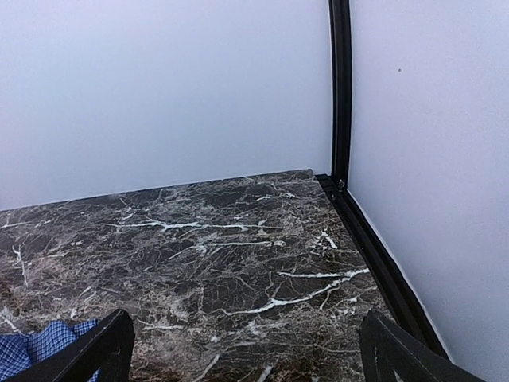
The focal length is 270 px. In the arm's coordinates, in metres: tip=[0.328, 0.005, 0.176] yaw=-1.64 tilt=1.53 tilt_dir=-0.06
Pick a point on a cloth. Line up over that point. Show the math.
Cloth: pixel (37, 342)
Spot straight below the gripper: below the picture
Gap right in the picture: about -0.277 m
Gap up in the picture: about 0.056 m
Picture right, in the arm's axes = (cos(yaw), sin(yaw)) = (cos(-1.64), sin(-1.64)) = (-0.069, -0.998)
Picture up, in the arm's axes = (-sin(yaw), cos(yaw)) = (0.998, -0.069)
Move = gap right * picture right + gap up * picture up = -0.277 * (-0.069, -0.998) + 0.056 * (0.998, -0.069) = (0.075, 0.273) m
New position = tip + move = (0.328, 0.005) + (0.075, 0.273) = (0.403, 0.278) m
Distance to move = sqrt(0.075^2 + 0.273^2) = 0.283 m
Lined up before the move (within 0.02 m)? 0.283 >= 0.02, so no
